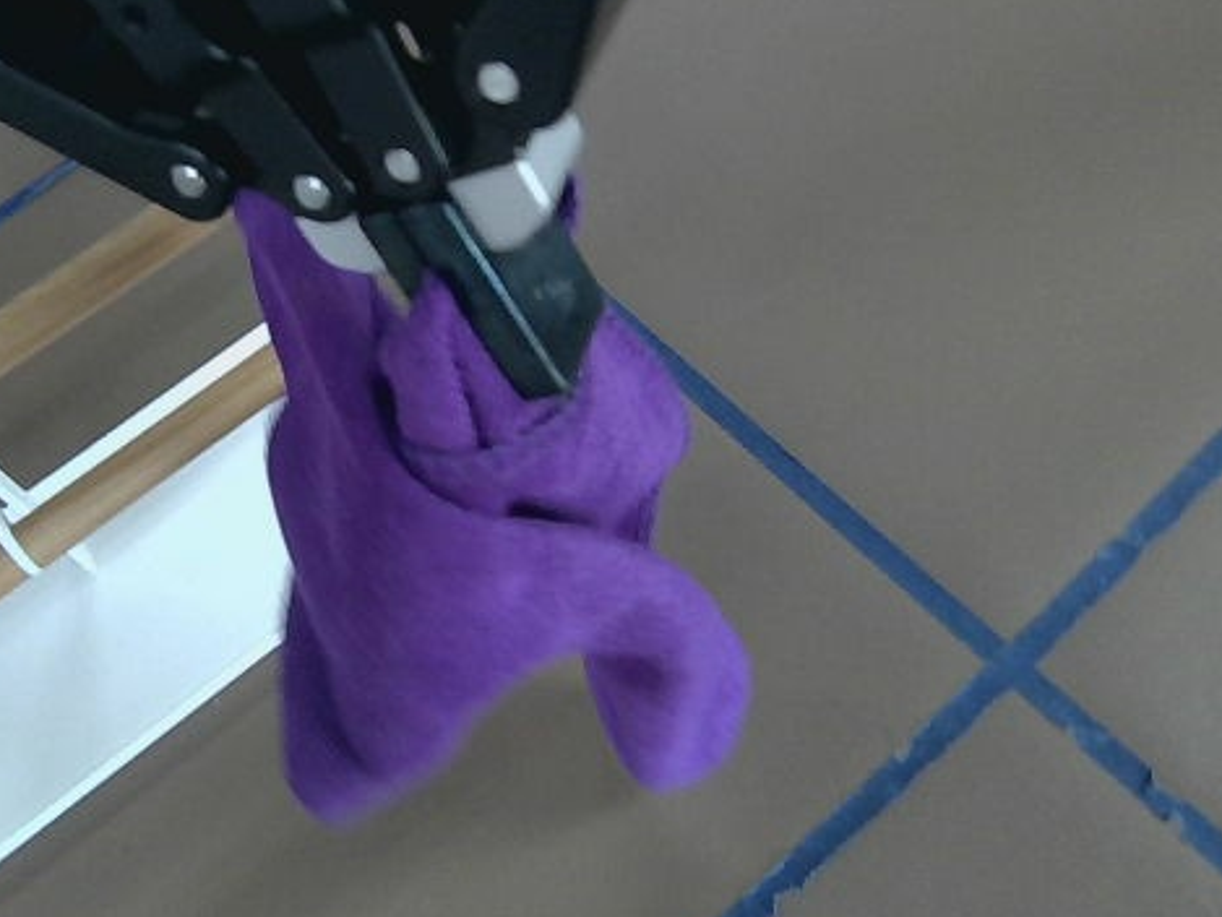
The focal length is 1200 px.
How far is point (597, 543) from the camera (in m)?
0.19
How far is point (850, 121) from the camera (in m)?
0.48
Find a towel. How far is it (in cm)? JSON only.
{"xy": [467, 522], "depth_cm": 18.4}
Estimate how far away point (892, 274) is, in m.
0.45
